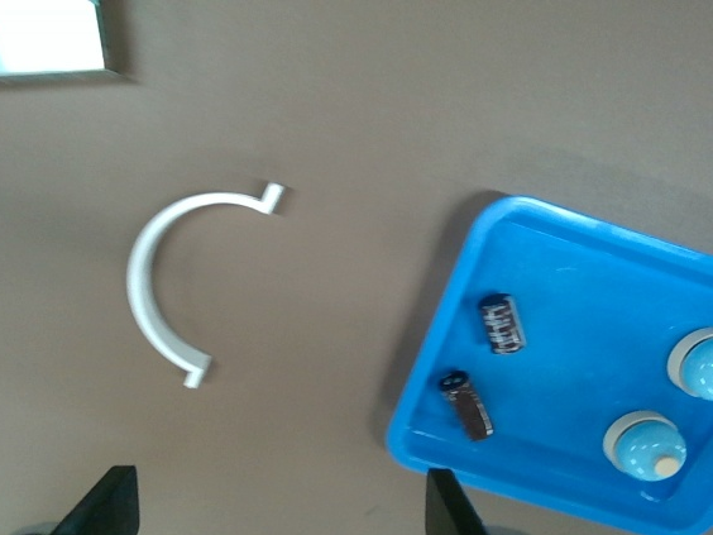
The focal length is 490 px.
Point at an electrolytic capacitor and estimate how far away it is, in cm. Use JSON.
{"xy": [458, 391], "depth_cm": 43.3}
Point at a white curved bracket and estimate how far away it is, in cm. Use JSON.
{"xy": [195, 361], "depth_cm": 44.5}
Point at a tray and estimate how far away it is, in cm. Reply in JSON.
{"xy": [607, 296], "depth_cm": 43.0}
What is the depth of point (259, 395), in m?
0.475
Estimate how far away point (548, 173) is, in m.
0.401
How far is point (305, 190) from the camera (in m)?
0.412
